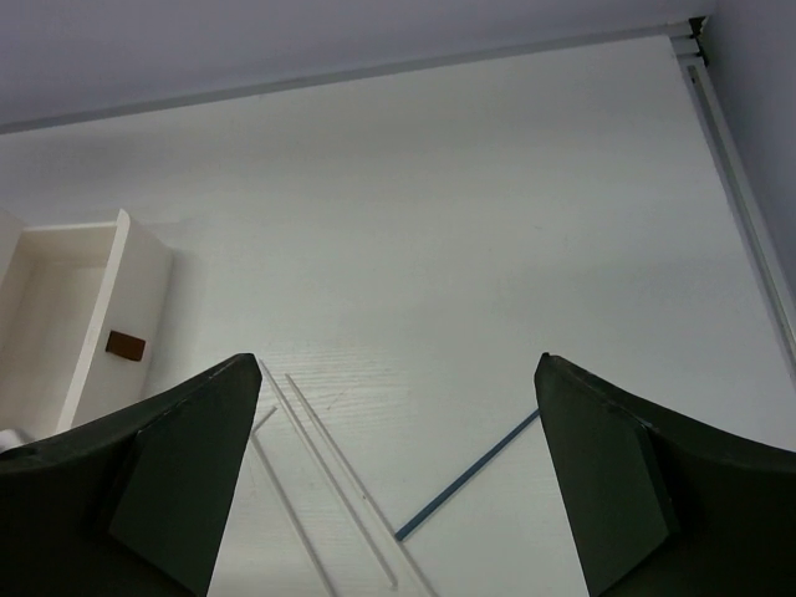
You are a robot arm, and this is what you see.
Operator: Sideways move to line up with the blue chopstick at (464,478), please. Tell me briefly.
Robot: Just about 0.058m to the right.
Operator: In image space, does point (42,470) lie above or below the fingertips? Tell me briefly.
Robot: In the frame, point (42,470) is below the fingertips.
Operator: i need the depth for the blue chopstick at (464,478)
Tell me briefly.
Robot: The blue chopstick at (464,478) sits about 0.400m away.
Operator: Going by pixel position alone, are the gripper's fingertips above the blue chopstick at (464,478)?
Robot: Yes.
